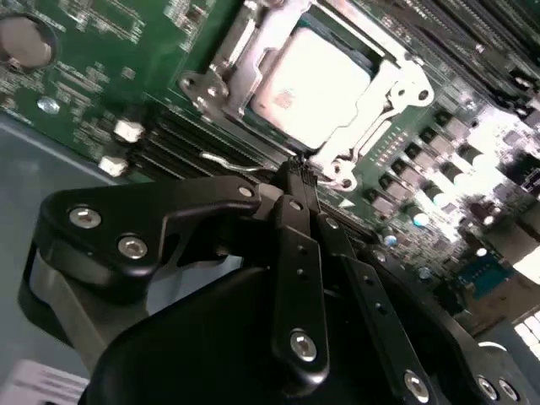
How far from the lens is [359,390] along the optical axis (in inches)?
2.64

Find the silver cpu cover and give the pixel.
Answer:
(398, 83)

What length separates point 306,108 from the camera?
154mm

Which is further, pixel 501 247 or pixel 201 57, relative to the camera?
pixel 501 247

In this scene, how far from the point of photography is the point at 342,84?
0.149m

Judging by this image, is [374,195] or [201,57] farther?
[374,195]

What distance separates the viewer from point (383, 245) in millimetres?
202

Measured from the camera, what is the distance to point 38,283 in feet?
0.244

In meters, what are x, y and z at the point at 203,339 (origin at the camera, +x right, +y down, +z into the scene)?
(-0.013, 0.027, 0.064)

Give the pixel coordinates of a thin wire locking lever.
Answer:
(216, 158)

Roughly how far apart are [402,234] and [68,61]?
0.196 m

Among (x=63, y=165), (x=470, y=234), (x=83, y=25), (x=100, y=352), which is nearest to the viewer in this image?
(x=100, y=352)

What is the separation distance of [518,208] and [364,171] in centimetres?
9.7

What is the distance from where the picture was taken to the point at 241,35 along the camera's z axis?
145 millimetres

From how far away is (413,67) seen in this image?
150mm

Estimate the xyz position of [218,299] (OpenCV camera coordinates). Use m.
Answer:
(-0.011, 0.022, 0.074)

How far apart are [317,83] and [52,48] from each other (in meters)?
0.120

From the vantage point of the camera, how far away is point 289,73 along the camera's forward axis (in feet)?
0.484

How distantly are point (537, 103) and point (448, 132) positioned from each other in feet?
0.133
